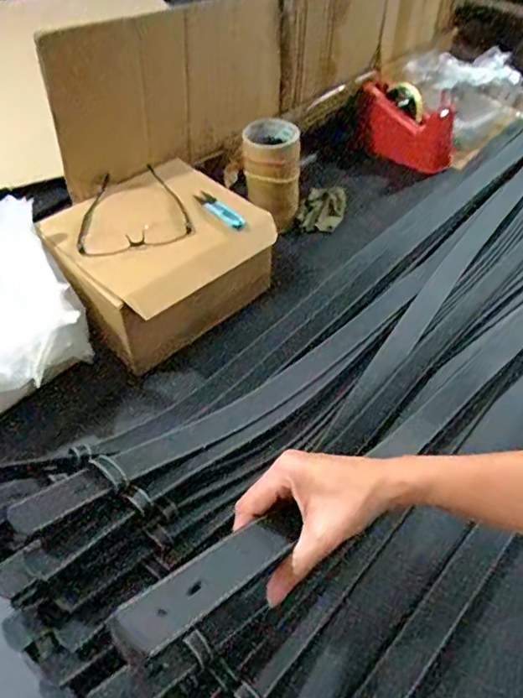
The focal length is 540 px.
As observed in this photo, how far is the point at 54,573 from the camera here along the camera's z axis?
39.9 centimetres

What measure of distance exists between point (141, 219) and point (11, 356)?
0.221 meters

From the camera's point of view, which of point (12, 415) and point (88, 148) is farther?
point (88, 148)

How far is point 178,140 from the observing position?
74.8 centimetres

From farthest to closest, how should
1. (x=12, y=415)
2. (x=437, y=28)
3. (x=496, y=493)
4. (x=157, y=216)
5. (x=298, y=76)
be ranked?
(x=437, y=28), (x=298, y=76), (x=157, y=216), (x=12, y=415), (x=496, y=493)

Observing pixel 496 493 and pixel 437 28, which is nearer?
pixel 496 493

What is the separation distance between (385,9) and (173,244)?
0.597 metres

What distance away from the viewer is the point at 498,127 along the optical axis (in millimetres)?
1122

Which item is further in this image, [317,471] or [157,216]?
[157,216]

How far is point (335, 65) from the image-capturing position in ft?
3.076

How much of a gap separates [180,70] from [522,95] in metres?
0.683

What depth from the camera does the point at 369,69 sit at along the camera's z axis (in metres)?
0.968

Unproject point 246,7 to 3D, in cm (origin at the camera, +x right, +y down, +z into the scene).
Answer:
(-1.9, -43.7, 69.8)

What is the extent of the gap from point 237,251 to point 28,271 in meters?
0.241

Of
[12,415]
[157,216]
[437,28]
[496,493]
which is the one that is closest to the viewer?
[496,493]

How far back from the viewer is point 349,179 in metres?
1.029

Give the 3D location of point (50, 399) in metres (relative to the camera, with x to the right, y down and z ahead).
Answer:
(-0.233, 0.056, 0.603)

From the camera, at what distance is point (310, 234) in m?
0.850

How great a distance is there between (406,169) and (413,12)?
262 millimetres

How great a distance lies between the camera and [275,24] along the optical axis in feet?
2.535

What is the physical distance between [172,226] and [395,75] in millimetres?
590

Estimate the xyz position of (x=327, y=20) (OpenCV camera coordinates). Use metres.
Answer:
(0.104, -0.519, 0.861)

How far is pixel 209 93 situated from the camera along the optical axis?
29.17 inches
